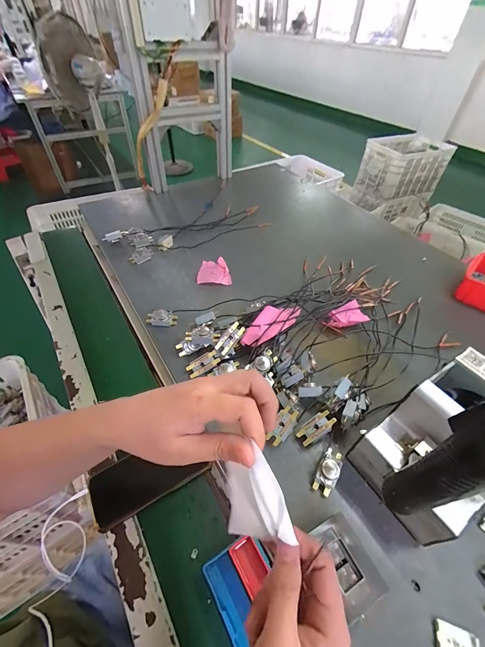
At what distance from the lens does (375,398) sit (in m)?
0.504

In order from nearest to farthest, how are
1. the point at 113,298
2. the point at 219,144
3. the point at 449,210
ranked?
the point at 113,298 → the point at 219,144 → the point at 449,210

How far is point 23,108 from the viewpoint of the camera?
1562 mm

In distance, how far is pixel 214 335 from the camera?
0.505 meters

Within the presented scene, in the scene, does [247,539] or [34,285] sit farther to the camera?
[34,285]

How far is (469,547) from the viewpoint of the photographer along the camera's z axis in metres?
0.348

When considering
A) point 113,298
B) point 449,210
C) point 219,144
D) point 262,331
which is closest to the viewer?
point 262,331

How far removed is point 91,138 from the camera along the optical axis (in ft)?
6.017

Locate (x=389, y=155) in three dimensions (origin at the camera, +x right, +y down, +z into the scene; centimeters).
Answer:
(96.9, -110.6, 186.9)

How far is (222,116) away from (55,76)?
1095mm

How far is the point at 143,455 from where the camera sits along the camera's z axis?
22.7cm

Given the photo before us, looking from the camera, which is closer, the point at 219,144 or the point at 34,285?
the point at 34,285

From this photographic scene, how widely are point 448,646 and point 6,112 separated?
2.545m

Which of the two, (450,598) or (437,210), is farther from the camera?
(437,210)

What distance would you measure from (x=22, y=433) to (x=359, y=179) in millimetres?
2375

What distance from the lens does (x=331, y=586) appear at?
0.199m

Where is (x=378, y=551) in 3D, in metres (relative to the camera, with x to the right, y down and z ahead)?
(0.165, 0.277, 0.345)

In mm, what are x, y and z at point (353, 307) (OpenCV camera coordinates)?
(224, -32, 574)

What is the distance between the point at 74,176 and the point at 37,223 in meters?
1.366

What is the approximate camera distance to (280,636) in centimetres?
18.2

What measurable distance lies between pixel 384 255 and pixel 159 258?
0.629 m

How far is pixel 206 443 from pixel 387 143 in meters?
2.542

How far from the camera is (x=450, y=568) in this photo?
1.099 feet
